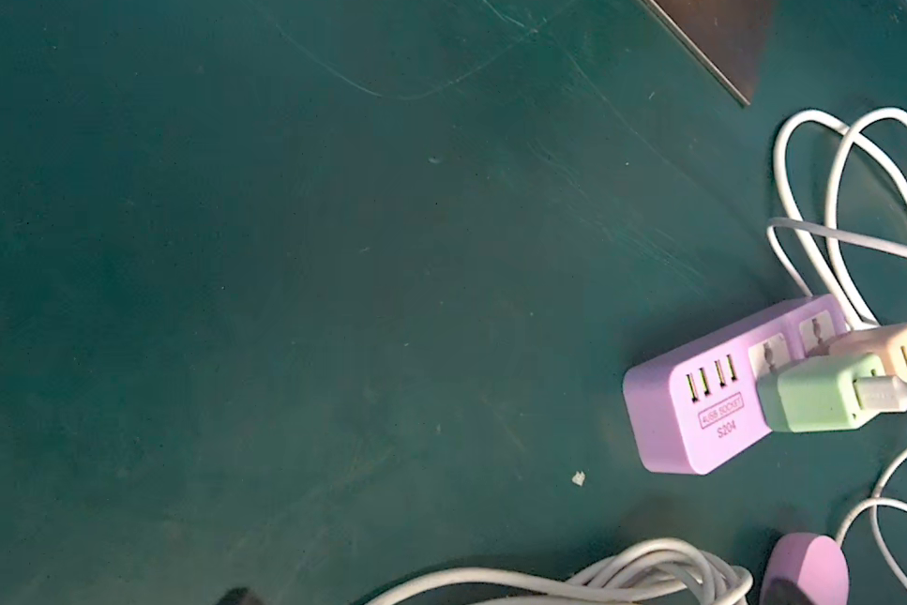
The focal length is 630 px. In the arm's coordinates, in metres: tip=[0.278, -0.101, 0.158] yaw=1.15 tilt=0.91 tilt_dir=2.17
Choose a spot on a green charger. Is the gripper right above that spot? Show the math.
Green charger: at (818, 395)
Where the gripper would land: (270, 500)
Error right in the picture: about 0.223 m
Error up in the picture: about 0.034 m
Picture right, in the arm's axes = (cos(yaw), sin(yaw)) = (cos(1.15), sin(1.15)) = (0.408, 0.913)
Picture up, in the arm's axes = (-sin(yaw), cos(yaw)) = (-0.913, 0.408)
Move = error right * picture right + error up * picture up = 0.223 * (0.408, 0.913) + 0.034 * (-0.913, 0.408) = (0.060, 0.217) m
New position = tip + move = (0.278, -0.101) + (0.060, 0.217) = (0.338, 0.116) m
Distance to move = sqrt(0.060^2 + 0.217^2) = 0.225 m
Lined up (within 0.02 m)? 0.225 >= 0.02, so no
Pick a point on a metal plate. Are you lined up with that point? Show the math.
Metal plate: at (685, 14)
Where the gripper would land: (270, 500)
Error right in the picture: about 0.216 m
Error up in the picture: about 0.246 m
Picture right, in the arm's axes = (cos(yaw), sin(yaw)) = (cos(1.15), sin(1.15)) = (0.408, 0.913)
Picture up, in the arm's axes = (-sin(yaw), cos(yaw)) = (-0.913, 0.408)
Move = error right * picture right + error up * picture up = 0.216 * (0.408, 0.913) + 0.246 * (-0.913, 0.408) = (-0.136, 0.298) m
New position = tip + move = (0.278, -0.101) + (-0.136, 0.298) = (0.142, 0.197) m
Distance to move = sqrt((-0.136)^2 + 0.298^2) = 0.328 m
Lined up (within 0.02 m)? 0.328 >= 0.02, so no
